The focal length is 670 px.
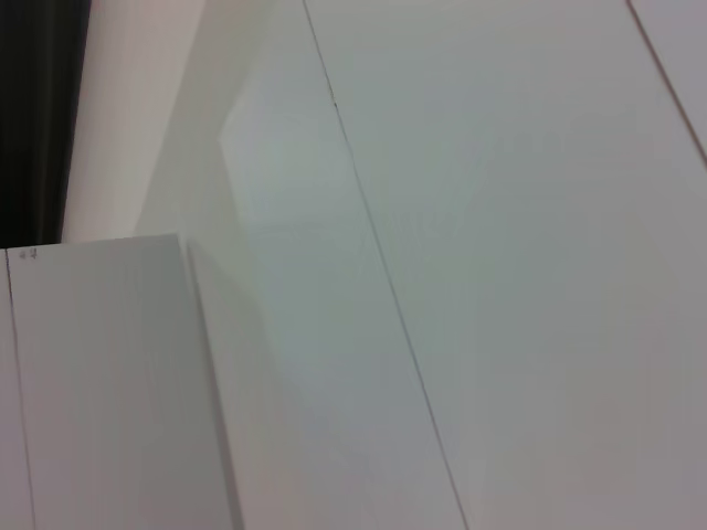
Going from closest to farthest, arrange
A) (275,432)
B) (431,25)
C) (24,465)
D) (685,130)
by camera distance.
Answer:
(685,130) < (431,25) < (275,432) < (24,465)

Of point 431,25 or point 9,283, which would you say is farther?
point 9,283

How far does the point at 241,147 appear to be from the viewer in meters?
0.968

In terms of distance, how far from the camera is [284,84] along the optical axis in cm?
82.5

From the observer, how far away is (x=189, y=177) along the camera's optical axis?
1.208 metres

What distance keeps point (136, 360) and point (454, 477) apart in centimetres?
87.0

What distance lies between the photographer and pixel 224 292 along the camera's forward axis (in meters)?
1.085

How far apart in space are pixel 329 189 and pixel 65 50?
1.937m

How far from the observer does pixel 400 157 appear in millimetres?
628

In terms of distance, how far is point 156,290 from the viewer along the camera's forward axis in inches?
53.59

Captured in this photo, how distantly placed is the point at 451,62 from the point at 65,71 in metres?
2.168

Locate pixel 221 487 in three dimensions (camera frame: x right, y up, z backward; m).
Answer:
(-0.256, -0.405, -1.234)

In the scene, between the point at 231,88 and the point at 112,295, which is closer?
the point at 231,88

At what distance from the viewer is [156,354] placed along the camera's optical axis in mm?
1312

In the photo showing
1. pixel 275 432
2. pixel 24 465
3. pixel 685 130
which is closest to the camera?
pixel 685 130

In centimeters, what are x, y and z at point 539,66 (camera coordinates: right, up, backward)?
(12.6, 14.2, -47.6)

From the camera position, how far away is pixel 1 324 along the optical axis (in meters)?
1.315

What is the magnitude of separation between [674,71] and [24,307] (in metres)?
1.273

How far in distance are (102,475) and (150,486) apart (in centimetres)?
9.0

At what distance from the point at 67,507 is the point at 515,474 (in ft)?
3.156

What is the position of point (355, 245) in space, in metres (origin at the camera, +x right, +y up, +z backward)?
(-0.006, 0.023, -0.714)

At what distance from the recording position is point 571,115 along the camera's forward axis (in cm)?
45.7

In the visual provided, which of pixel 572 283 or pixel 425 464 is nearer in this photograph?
pixel 572 283
